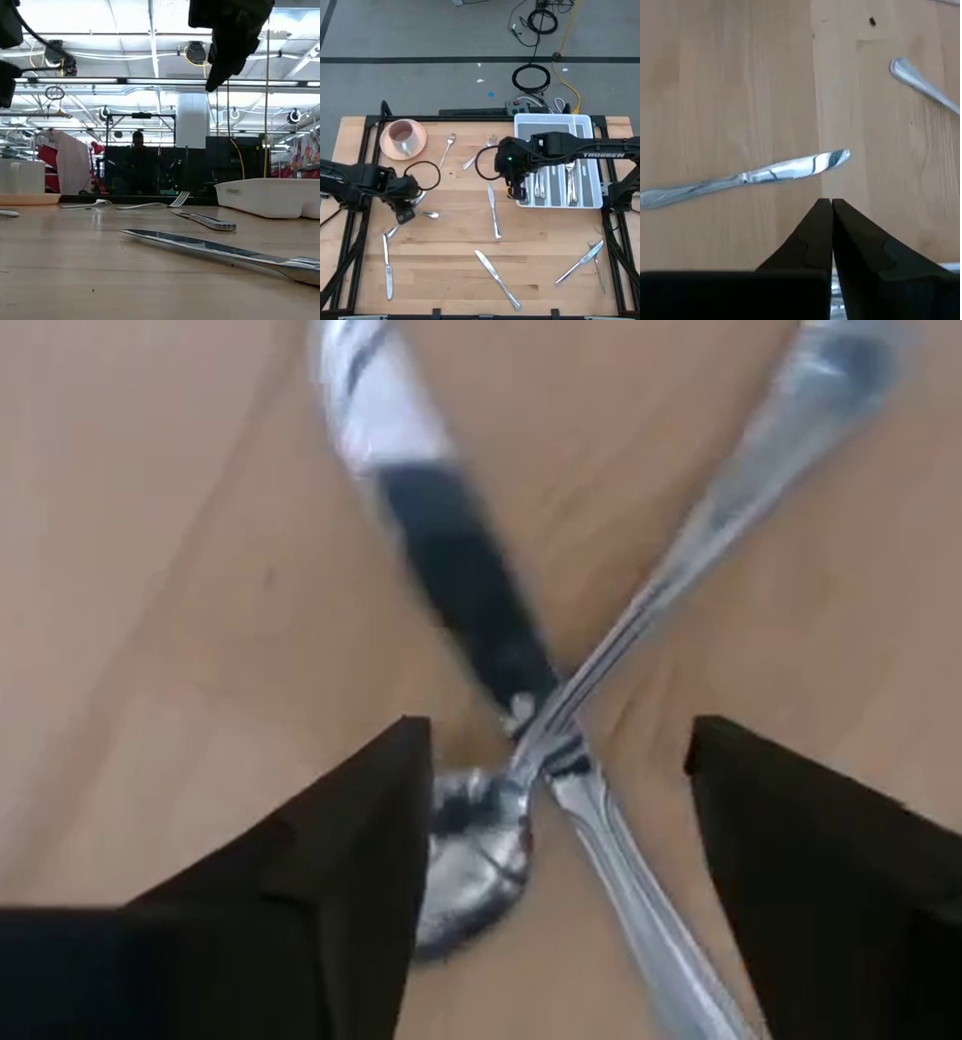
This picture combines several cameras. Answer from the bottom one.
whats the distance gripper tips -> the crossed knife at [438, 549]
Answer:
It's 5.9 cm.
